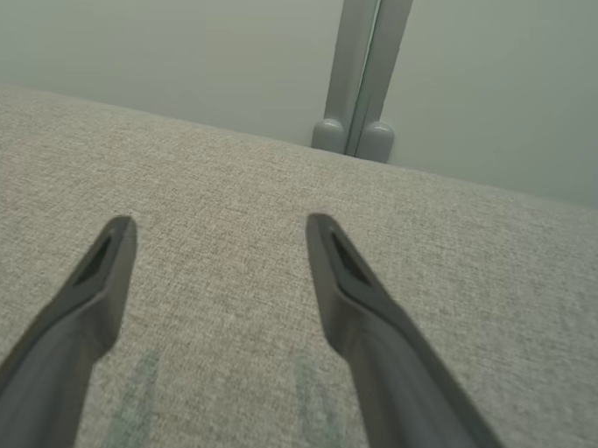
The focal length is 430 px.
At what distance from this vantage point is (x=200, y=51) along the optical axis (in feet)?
1.744

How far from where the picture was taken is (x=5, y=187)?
6.86 inches

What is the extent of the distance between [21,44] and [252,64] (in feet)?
1.260

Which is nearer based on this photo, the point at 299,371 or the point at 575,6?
the point at 299,371

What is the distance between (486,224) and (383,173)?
0.056 meters

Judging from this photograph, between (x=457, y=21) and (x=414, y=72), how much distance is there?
6.5 centimetres

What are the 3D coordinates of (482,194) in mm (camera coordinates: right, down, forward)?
(90, -15, 240)

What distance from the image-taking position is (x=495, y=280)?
0.181 m

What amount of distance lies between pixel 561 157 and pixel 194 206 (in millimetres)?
477

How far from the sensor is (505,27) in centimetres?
46.2

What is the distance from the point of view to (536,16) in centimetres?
45.1

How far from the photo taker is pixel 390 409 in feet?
0.237

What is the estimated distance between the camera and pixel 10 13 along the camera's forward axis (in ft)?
1.819

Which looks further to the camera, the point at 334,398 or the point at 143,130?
the point at 143,130

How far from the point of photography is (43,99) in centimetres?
27.2

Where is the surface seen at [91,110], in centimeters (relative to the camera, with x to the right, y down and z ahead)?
(-13.6, -7.5, 26.1)

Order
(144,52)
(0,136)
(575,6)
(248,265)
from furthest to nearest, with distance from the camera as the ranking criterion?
(144,52) > (575,6) > (0,136) > (248,265)

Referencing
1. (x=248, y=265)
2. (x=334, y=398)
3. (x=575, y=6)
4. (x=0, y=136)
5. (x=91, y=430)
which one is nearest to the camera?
(x=91, y=430)

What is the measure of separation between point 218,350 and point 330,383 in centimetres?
3.3

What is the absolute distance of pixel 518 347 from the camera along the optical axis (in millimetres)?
156

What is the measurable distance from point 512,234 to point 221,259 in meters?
0.129

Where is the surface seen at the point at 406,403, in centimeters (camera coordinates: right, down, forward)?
(1.6, 2.7, 7.1)

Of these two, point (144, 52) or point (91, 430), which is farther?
point (144, 52)
